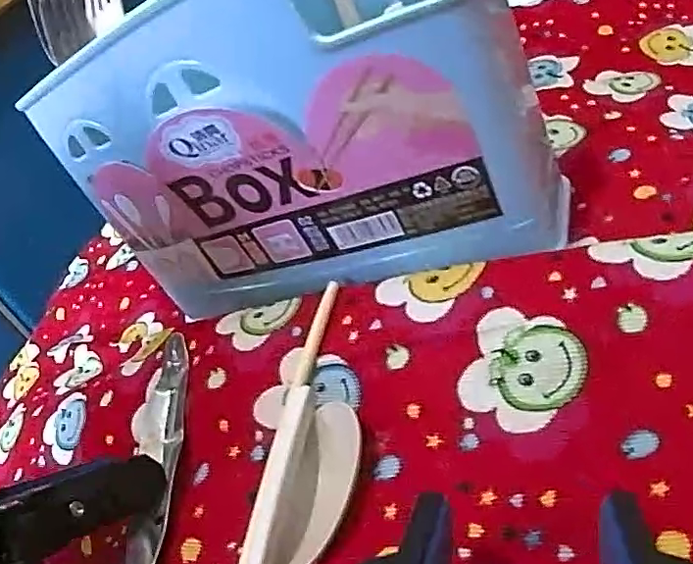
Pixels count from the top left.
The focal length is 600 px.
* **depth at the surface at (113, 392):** 261 millimeters
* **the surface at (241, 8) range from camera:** 162 millimeters
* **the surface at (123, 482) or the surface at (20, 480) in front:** the surface at (123, 482)
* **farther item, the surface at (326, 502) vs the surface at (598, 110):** the surface at (598, 110)
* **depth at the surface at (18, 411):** 320 millimeters
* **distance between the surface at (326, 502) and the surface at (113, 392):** 142 millimeters
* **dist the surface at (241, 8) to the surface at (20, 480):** 252 millimeters
